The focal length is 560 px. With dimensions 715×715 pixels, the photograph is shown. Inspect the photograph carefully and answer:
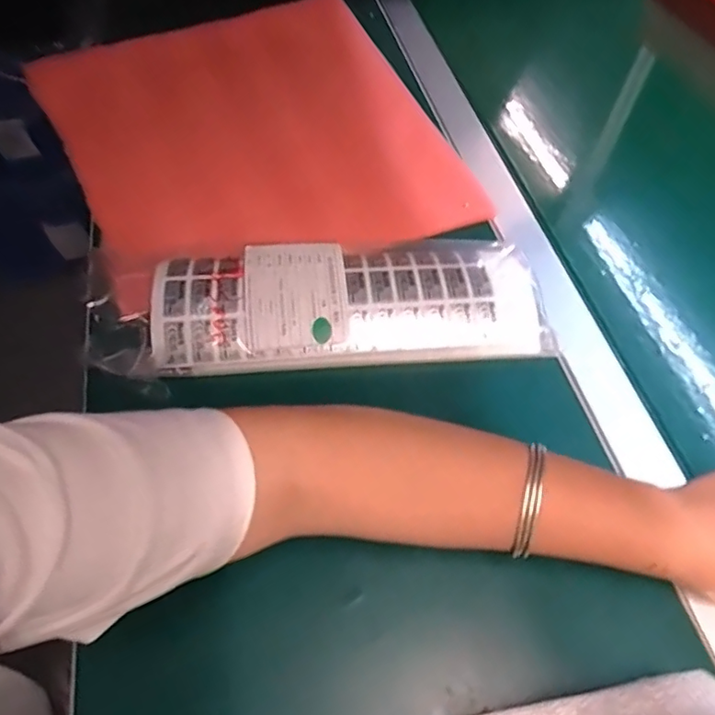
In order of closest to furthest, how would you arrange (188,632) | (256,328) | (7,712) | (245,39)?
(7,712) → (188,632) → (256,328) → (245,39)

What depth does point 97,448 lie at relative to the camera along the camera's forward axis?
222 millimetres

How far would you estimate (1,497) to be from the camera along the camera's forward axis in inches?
7.31

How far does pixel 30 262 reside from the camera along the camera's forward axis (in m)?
1.278

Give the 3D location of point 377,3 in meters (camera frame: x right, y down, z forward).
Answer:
(0.024, -0.433, 0.682)

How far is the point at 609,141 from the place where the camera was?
1082 mm

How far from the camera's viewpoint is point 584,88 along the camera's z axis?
4.844 ft

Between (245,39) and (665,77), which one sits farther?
(665,77)

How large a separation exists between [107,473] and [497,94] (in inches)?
56.85

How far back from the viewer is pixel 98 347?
16.46 inches

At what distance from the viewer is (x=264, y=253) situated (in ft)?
1.403

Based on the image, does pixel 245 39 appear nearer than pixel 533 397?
No

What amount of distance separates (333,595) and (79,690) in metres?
0.136

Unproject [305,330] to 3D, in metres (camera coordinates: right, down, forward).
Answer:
(-0.038, -0.020, 0.404)

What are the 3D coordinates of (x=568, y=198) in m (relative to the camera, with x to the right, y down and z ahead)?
(0.439, -0.330, 1.162)

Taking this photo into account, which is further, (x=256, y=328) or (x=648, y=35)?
(x=648, y=35)

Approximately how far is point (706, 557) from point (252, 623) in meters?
0.249

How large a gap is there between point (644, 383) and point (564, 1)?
124.5 cm

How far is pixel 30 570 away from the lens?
192mm

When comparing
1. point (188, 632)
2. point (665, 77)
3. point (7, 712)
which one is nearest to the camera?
point (7, 712)

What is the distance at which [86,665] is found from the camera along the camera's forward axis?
28.4 centimetres

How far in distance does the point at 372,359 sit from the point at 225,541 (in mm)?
195

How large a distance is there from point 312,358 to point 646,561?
0.794ft
